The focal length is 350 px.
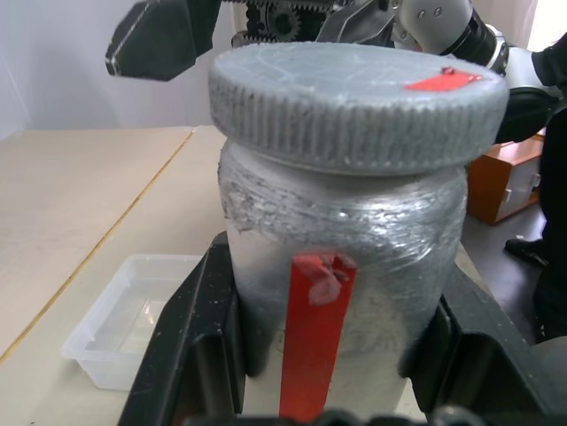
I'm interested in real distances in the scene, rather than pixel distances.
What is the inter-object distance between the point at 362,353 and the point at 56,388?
0.258m

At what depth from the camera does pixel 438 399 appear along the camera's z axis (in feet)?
0.223

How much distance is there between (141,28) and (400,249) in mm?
92

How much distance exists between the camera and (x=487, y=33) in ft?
0.861

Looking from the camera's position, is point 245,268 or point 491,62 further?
point 491,62

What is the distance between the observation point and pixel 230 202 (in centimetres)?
6.1

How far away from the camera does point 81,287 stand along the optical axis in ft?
1.053

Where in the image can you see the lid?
(358, 106)

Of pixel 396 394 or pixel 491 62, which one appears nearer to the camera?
pixel 396 394

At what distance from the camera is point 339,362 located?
6.4 cm

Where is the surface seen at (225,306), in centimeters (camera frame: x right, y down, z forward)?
(-1.1, 1.7, 6.4)

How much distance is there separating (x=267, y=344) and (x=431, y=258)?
35 mm

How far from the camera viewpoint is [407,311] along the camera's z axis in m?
0.060

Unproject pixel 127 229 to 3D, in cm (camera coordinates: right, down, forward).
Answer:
(-18.4, 1.7, 40.5)

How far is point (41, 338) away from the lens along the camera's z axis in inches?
10.69

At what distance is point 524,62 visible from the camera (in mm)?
287

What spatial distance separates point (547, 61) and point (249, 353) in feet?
1.116

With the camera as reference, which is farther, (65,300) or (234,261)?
(65,300)
